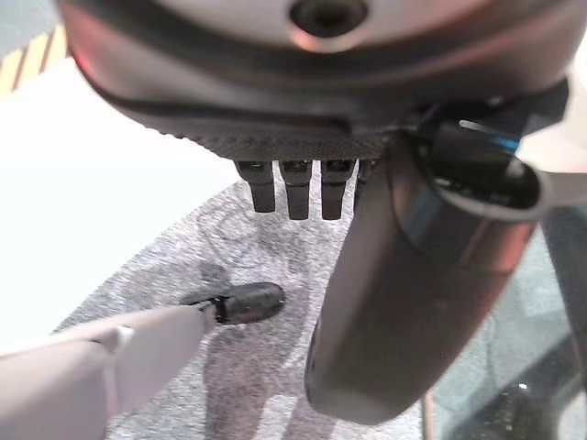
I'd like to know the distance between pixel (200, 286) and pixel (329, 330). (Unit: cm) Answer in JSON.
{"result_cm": 46.6}

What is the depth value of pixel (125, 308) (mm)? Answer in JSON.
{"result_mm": 472}

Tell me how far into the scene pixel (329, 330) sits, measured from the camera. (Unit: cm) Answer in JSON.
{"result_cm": 7.6}

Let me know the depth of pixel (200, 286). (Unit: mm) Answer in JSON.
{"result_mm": 491}

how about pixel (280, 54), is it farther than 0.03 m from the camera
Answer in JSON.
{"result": true}

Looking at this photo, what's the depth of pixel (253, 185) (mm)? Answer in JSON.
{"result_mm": 169}

